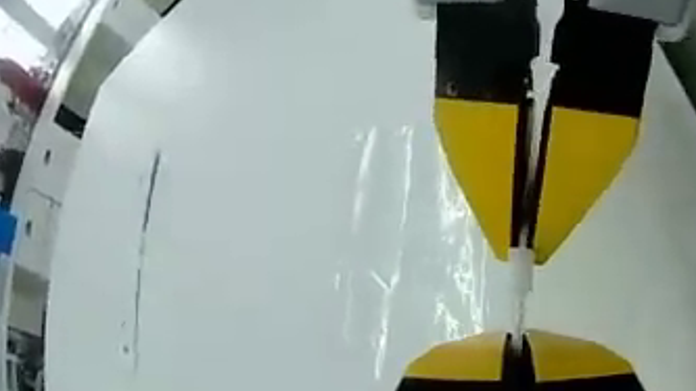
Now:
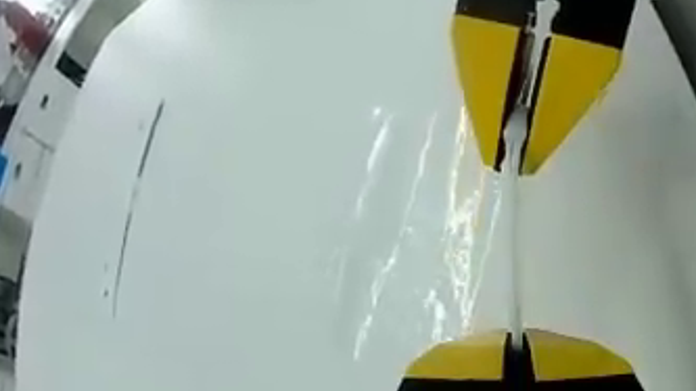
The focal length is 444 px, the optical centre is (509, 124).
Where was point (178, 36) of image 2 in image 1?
[170, 78]
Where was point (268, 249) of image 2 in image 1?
[277, 280]
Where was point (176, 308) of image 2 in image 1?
[196, 346]
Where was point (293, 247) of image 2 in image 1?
[301, 275]
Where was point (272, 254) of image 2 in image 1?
[281, 283]
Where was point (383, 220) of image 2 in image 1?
[384, 239]
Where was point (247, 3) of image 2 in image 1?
[233, 37]
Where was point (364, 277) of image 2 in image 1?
[372, 297]
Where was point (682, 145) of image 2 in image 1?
[672, 132]
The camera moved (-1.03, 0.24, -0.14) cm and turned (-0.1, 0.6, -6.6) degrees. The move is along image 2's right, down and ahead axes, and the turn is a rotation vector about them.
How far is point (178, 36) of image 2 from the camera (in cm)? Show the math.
Same point in image 1: (170, 78)
Lens distortion: too large to triangulate
Depth: about 55.7 cm
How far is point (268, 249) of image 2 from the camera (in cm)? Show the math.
Same point in image 1: (277, 280)
Lens distortion: too large to triangulate
Depth: about 28.3 cm
